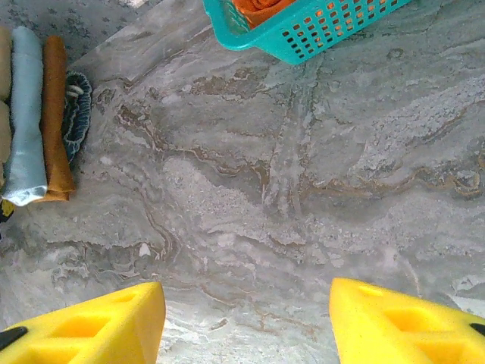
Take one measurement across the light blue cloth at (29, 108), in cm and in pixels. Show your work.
True span: about 28.3 cm
Endpoints: (23, 205), (34, 34)
Span in pixels = sqrt((34 - 23)^2 + (205 - 34)^2) = 171 px
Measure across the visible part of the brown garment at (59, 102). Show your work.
True span: about 28.6 cm
Endpoints: (56, 200), (61, 38)
Span in pixels = sqrt((61 - 56)^2 + (200 - 38)^2) = 162 px
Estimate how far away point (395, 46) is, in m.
0.287
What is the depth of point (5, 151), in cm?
41.5
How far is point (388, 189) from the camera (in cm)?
26.6
